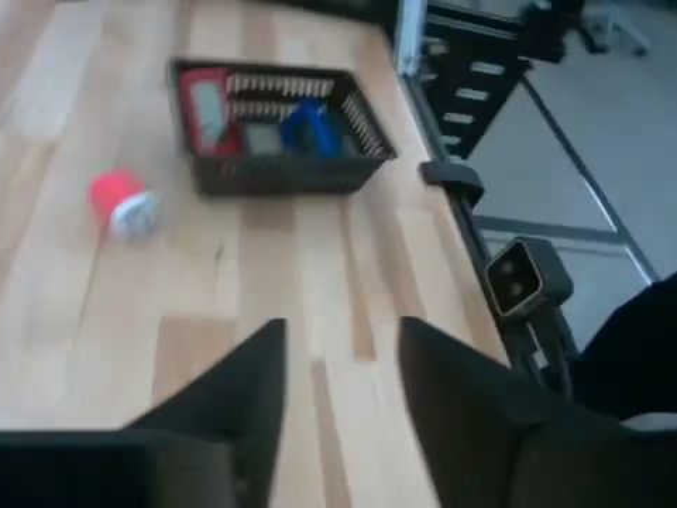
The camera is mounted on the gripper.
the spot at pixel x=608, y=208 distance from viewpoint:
91 inches.
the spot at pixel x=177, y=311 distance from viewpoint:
11 inches.
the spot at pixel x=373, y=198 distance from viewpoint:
16 inches.
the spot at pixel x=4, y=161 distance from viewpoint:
12 inches.
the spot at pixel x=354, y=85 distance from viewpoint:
16 inches.
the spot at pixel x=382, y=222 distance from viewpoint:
15 inches.
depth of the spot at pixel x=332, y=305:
13 inches.
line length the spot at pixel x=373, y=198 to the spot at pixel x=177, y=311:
8 inches.
